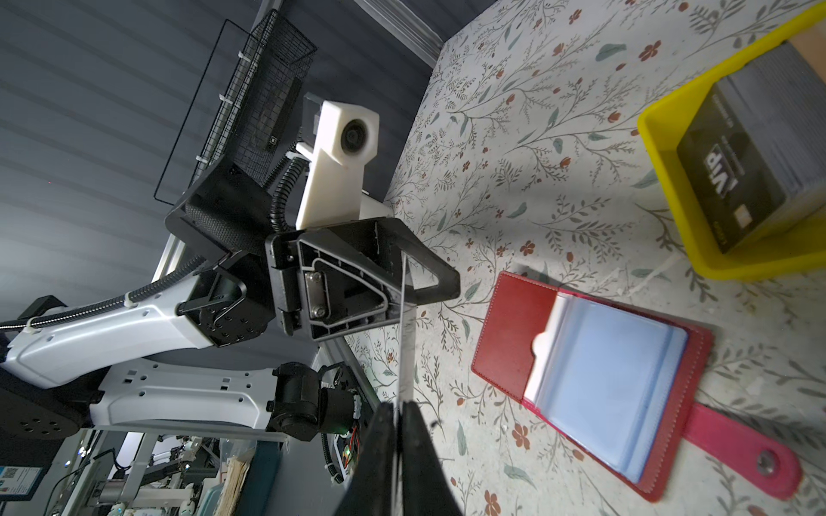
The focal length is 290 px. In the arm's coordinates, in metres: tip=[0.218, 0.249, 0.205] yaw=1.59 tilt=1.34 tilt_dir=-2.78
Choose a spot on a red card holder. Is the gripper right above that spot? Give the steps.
Red card holder: pixel (523, 298)
Where the gripper would land: (651, 465)
Gap right in the image ~ -0.043 m
Gap up in the image ~ 0.128 m
Image right, in the arm's axes = (cos(yaw), sin(yaw)) = (cos(1.59), sin(1.59)) = (-0.019, 1.000)
Image up, in the arm's axes = (-sin(yaw), cos(yaw)) = (-1.000, -0.019)
Move = gap right * image right + gap up * image up = -0.043 * (-0.019, 1.000) + 0.128 * (-1.000, -0.019) = (-0.127, -0.045) m
Target = tip + move = (0.218, 0.249) + (-0.127, -0.045) = (0.091, 0.204) m
Distance to move = sqrt((-0.127)**2 + (-0.045)**2) = 0.135 m
Lined up (within 0.02 m)? 0.135 >= 0.02, so no
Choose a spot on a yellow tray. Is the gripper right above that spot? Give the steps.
Yellow tray: pixel (672, 115)
Where the gripper would land: (651, 465)
Gap right in the image ~ 0.117 m
Gap up in the image ~ 0.182 m
Image right, in the arm's axes = (cos(yaw), sin(yaw)) = (cos(1.59), sin(1.59)) = (-0.019, 1.000)
Image up, in the arm's axes = (-sin(yaw), cos(yaw)) = (-1.000, -0.019)
Move = gap right * image right + gap up * image up = 0.117 * (-0.019, 1.000) + 0.182 * (-1.000, -0.019) = (-0.184, 0.114) m
Target = tip + move = (0.218, 0.249) + (-0.184, 0.114) = (0.034, 0.363) m
Distance to move = sqrt((-0.184)**2 + 0.114**2) = 0.216 m
Lined up (within 0.02 m)? 0.216 >= 0.02, so no
